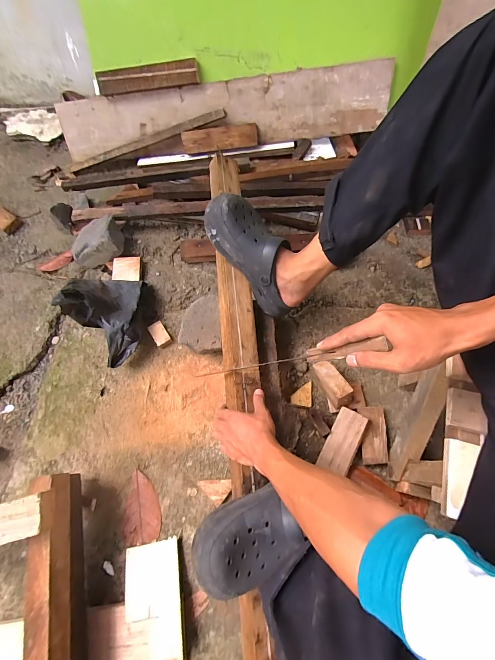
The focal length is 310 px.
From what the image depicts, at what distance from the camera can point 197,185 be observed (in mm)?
856

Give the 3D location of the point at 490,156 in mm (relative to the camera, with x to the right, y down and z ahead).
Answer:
(281, -200, 359)

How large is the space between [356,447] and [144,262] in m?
0.72

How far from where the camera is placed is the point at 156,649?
0.54 meters

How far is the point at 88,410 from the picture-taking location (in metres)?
0.74

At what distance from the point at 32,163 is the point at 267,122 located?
0.80m

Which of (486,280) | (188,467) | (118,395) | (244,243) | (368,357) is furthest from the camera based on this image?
(118,395)

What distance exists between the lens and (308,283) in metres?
0.59

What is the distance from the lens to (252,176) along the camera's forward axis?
0.89 metres

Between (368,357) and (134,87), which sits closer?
(368,357)

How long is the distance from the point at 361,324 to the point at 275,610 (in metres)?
0.33

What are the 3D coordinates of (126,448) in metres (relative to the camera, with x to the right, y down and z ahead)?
(-0.270, 0.266, 0.696)

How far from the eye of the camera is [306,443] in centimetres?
70.9

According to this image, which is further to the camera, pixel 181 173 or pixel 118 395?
pixel 181 173

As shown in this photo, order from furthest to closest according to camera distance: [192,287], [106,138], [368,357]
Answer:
1. [106,138]
2. [192,287]
3. [368,357]

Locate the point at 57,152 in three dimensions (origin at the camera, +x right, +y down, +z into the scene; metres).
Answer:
(-0.652, -0.608, 1.067)

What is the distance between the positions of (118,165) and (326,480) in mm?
1101

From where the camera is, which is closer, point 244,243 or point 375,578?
point 375,578

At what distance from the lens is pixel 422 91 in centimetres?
39.6

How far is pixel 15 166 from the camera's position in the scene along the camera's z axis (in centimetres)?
106.2

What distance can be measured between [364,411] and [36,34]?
1.51 meters

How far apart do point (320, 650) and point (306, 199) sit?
862 mm

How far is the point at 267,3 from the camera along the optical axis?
875 mm
